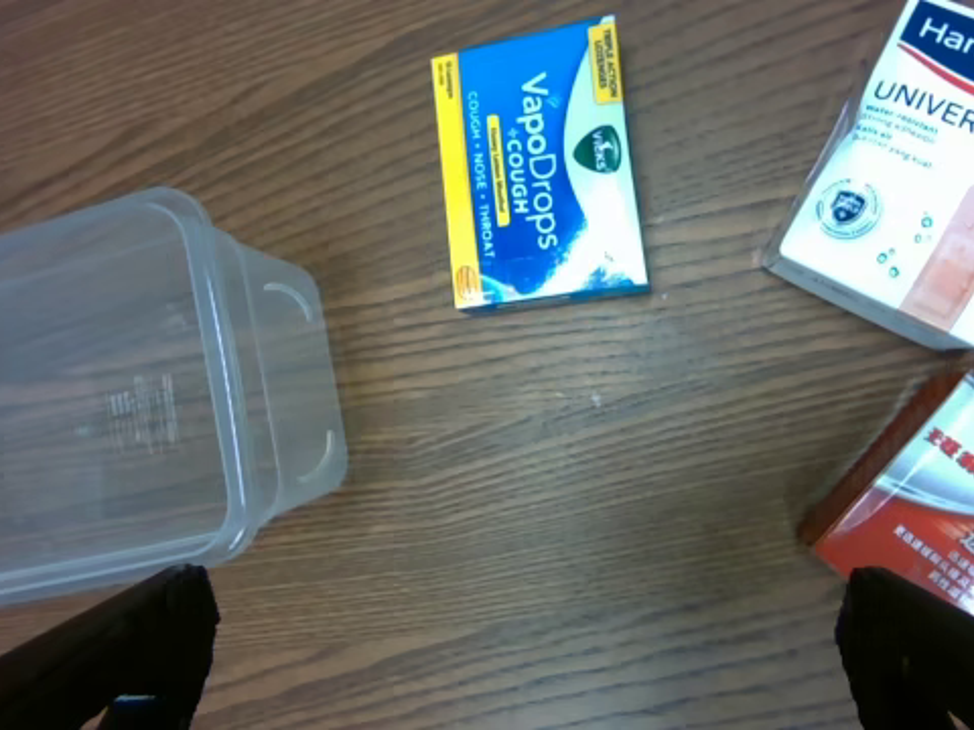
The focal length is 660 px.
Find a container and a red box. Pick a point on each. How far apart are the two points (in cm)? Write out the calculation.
Container: at (110, 424), depth: about 34.4 cm
Red box: at (972, 505), depth: about 22.9 cm
Gap across the image: about 37.5 cm
Depth gap = 34.4 - 22.9 = 11.5 cm
Straight-line distance = sqrt(gap across the image^2 + depth gap^2) = sqrt(37.5^2 + 11.5^2) = 39.2 cm
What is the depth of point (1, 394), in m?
0.361
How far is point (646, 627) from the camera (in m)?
0.282
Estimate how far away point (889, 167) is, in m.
0.231
